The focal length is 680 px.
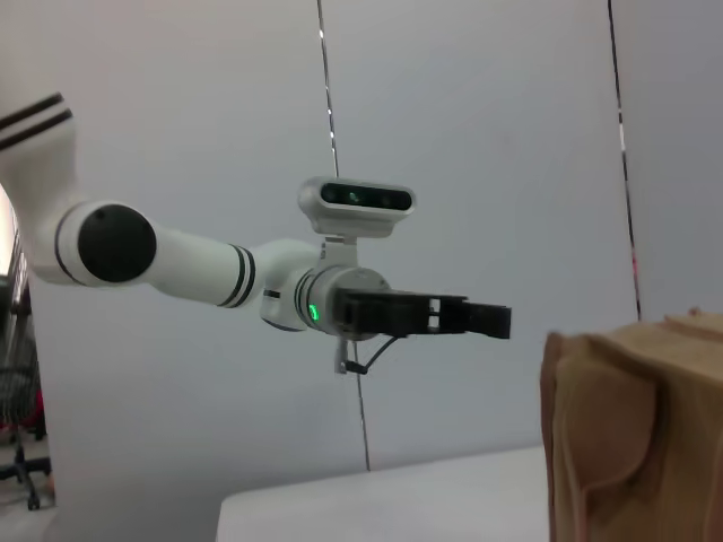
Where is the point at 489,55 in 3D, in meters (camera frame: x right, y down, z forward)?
(0.168, -0.303, 0.961)

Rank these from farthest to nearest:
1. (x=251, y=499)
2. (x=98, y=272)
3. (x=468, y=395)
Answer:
(x=468, y=395) > (x=251, y=499) > (x=98, y=272)

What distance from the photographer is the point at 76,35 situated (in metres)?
0.859

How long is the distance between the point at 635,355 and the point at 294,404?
0.606 metres

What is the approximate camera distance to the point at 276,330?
90.0 cm

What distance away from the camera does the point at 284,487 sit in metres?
0.868

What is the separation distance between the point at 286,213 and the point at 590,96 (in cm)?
46.8

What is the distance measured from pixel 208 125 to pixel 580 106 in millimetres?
520

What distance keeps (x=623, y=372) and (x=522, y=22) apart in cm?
73.4

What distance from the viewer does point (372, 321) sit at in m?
0.504

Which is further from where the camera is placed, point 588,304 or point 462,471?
point 588,304

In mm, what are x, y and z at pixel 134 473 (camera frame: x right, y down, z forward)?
(-293, 252, 864)

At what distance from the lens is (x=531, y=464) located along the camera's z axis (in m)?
0.860

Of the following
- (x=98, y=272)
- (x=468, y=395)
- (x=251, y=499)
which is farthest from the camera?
(x=468, y=395)

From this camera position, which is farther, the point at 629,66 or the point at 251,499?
the point at 629,66

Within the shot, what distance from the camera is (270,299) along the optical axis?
2.039 feet

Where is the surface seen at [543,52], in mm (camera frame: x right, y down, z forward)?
(247, -312, 976)

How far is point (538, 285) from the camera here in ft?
3.155

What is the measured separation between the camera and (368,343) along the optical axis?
3.036 feet

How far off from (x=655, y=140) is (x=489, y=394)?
0.415m

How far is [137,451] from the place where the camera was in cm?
86.5

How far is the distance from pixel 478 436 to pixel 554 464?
1.859ft

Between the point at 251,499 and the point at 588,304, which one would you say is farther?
the point at 588,304
